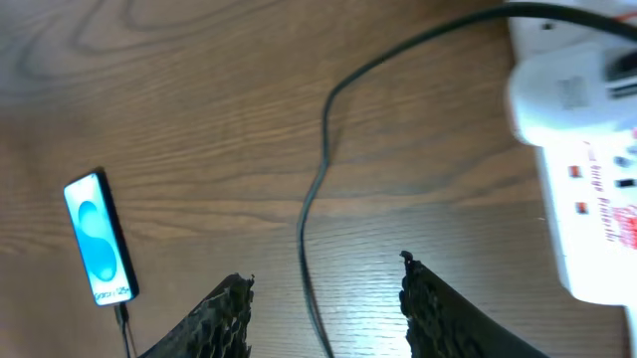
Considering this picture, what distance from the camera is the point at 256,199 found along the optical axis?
1.006 feet

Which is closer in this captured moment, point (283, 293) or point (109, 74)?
point (283, 293)

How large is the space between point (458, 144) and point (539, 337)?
0.490 feet

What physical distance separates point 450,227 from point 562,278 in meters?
0.08

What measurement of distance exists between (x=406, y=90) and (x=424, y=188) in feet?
0.25

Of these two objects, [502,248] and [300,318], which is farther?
[300,318]

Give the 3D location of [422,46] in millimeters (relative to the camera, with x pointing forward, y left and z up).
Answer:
(240, -80, 98)

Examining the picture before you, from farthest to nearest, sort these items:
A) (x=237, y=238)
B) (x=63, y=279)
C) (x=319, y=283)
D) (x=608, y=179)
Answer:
(x=63, y=279) > (x=237, y=238) > (x=319, y=283) > (x=608, y=179)

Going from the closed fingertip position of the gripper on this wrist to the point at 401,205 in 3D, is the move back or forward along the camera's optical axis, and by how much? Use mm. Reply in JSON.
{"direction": "forward", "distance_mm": 162}

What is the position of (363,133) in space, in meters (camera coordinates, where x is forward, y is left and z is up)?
(0.263, -0.039, 0.036)

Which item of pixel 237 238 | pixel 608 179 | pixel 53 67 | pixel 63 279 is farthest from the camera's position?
pixel 63 279

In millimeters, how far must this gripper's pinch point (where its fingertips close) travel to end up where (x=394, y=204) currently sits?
176

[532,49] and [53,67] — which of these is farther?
[53,67]

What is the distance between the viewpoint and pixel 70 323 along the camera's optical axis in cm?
43.6

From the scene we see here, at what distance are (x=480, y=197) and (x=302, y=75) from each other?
0.17 metres

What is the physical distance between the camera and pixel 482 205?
0.23 meters

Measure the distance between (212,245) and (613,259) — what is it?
316mm

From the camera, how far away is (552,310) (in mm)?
223

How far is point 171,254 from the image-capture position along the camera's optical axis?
0.35 metres

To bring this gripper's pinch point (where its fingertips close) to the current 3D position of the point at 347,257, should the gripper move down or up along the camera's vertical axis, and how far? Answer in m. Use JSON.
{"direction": "down", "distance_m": 0.034}

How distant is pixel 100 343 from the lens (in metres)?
0.42

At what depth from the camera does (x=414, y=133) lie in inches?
9.77

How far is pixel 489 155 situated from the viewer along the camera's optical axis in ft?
0.75

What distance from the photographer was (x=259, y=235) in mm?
309

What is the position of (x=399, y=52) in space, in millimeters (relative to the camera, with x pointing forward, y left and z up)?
(247, -64, 96)

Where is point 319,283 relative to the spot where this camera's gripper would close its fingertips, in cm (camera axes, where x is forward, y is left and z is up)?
(19.5, -0.4, -6.1)

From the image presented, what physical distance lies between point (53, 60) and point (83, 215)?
19.8 cm
